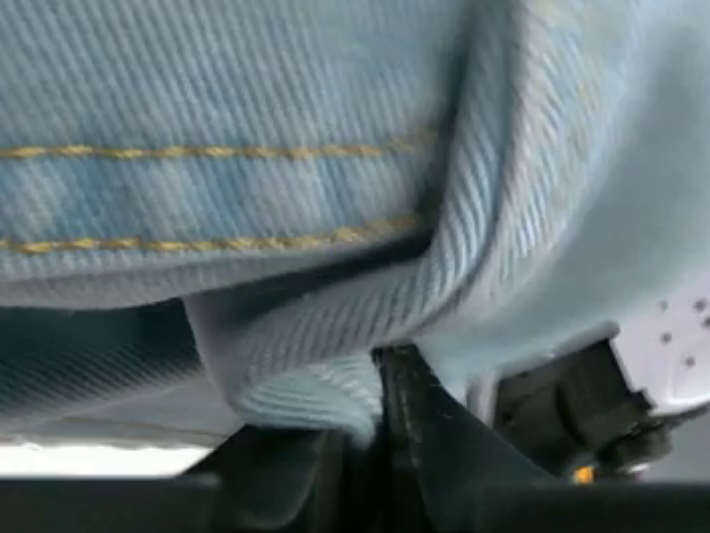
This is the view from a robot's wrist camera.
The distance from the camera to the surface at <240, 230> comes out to 0.078 m.
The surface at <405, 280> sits 0.088 m from the camera.
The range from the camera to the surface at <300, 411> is 0.092 m.
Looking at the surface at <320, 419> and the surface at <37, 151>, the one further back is the surface at <320, 419>.
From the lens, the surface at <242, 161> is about 0.076 m away.
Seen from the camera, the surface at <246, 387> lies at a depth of 0.091 m.
